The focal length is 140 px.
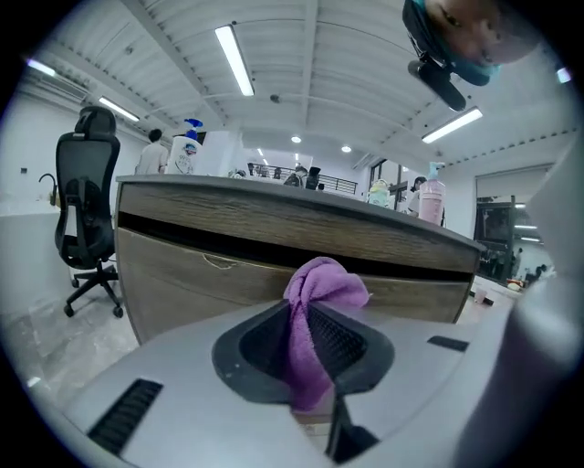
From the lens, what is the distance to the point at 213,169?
2769 mm

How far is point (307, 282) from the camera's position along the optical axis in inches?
4.36

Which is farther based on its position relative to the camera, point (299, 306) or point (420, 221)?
point (420, 221)

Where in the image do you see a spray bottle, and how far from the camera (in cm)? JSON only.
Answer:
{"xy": [187, 151], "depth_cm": 23.9}

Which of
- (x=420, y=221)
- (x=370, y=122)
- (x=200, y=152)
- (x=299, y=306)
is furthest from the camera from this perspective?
(x=370, y=122)

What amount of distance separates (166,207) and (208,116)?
12.396ft

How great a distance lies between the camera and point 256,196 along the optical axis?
0.500 feet

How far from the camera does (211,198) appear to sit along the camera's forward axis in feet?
0.496

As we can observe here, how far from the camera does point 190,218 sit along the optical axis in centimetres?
15.1

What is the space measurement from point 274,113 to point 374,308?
3.357 meters

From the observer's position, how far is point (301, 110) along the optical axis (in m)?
2.065

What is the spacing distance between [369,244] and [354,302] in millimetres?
74

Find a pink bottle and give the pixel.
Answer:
(431, 196)

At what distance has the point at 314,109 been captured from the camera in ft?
6.818

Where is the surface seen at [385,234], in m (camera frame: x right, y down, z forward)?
(0.115, 0.001, 0.157)

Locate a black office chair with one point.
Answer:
[87,200]

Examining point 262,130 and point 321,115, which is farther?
point 262,130

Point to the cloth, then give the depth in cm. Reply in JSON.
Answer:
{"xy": [321, 280], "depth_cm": 11.2}

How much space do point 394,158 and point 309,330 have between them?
12.998 feet

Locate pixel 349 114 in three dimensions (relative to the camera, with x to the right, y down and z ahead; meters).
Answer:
(1.021, -2.238, 2.022)

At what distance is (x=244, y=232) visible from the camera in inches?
6.06
